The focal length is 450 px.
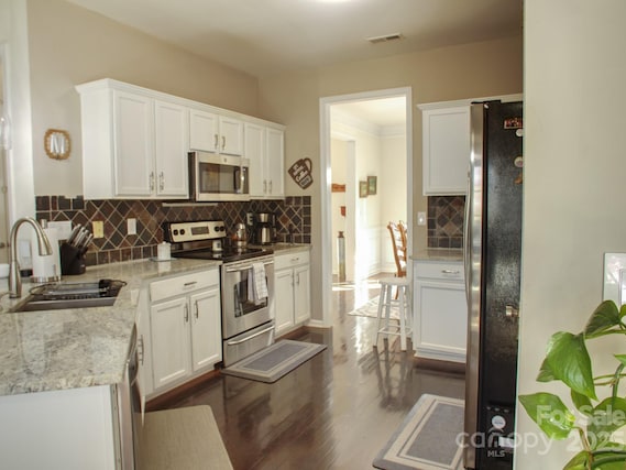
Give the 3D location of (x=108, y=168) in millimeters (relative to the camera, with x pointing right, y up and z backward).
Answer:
(-1415, 456, -3052)

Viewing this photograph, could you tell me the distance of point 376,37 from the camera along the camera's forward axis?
13.0 feet

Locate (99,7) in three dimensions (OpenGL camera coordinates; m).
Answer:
(-1.52, 1.63, -3.15)

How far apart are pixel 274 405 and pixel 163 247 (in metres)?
1.50

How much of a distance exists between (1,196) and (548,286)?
438cm

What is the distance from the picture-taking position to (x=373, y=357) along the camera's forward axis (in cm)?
400

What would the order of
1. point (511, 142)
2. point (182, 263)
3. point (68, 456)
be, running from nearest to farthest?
1. point (68, 456)
2. point (511, 142)
3. point (182, 263)

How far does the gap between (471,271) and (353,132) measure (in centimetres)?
564

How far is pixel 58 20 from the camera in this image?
2983mm

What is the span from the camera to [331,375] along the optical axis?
3556mm

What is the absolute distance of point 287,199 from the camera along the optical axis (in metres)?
5.08

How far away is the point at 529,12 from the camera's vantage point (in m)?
1.03

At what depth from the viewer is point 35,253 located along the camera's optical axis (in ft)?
8.69

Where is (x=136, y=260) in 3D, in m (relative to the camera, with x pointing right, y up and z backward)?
(-1.42, -0.20, -3.58)

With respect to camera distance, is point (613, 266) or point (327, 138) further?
point (327, 138)

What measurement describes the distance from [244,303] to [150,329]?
1.02m

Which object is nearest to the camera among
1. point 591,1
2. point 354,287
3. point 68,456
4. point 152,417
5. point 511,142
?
point 591,1

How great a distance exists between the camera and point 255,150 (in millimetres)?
4573

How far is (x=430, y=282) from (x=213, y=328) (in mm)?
1848

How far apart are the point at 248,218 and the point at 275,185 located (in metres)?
0.48

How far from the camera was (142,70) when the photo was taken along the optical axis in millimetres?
3646

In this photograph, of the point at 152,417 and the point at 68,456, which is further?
the point at 152,417

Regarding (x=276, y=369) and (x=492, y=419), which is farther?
(x=276, y=369)
